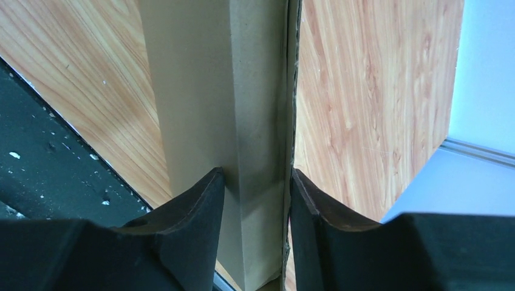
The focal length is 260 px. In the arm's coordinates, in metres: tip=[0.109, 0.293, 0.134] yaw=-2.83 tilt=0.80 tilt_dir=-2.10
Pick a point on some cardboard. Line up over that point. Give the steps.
Cardboard: pixel (218, 42)
Where the gripper would land: (244, 175)
Offset right in the image ≈ -0.010 m
Offset up in the image ≈ 0.071 m
Image right, in the arm's axes = (cos(yaw), sin(yaw)) = (cos(-2.83), sin(-2.83)) = (-0.952, -0.307)
Image up, in the arm's axes = (-sin(yaw), cos(yaw)) = (0.307, -0.952)
Move = offset right * image right + offset up * image up = -0.010 * (-0.952, -0.307) + 0.071 * (0.307, -0.952) = (0.031, -0.065) m
Goal = tip + move = (0.109, 0.293) + (0.031, -0.065) = (0.140, 0.228) m
Length of the move = sqrt(0.031^2 + (-0.065)^2) = 0.072 m
Lined up already (within 0.02 m)? 0.072 >= 0.02, so no
